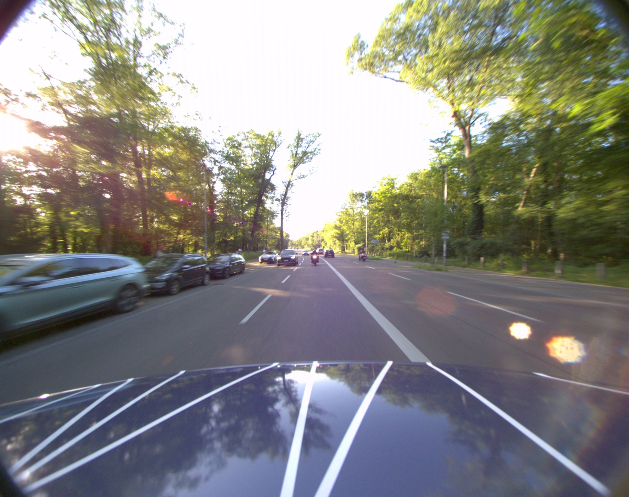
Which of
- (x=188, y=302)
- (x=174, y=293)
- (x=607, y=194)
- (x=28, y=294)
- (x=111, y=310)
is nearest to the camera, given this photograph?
(x=28, y=294)

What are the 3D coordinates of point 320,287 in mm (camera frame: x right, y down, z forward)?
(217, 1573, 9540)

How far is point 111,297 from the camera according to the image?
5.43 meters

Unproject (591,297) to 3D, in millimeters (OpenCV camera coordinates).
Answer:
(8955, 1496, 7173)

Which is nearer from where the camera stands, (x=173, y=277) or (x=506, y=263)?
(x=173, y=277)

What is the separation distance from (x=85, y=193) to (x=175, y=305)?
858cm

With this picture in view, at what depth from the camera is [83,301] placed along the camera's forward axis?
15.7 ft

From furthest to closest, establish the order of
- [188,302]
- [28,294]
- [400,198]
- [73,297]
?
[400,198] > [188,302] > [73,297] > [28,294]

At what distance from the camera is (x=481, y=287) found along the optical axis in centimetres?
887

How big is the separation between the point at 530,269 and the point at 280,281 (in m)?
15.2

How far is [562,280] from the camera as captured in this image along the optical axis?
10.6 m

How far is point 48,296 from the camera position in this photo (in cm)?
418

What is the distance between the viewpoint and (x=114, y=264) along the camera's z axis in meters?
5.80

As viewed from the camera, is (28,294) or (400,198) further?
(400,198)

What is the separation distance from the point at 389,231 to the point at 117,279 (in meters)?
49.0

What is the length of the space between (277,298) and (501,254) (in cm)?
1838

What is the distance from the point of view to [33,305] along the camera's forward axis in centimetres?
394

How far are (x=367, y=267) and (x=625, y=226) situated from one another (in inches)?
569

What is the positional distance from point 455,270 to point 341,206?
5474cm

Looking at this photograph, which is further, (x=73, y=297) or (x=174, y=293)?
(x=174, y=293)

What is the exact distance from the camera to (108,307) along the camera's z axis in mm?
5387

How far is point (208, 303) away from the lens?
7452 millimetres

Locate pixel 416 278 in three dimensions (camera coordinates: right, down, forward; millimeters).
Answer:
(5349, 1470, 11703)
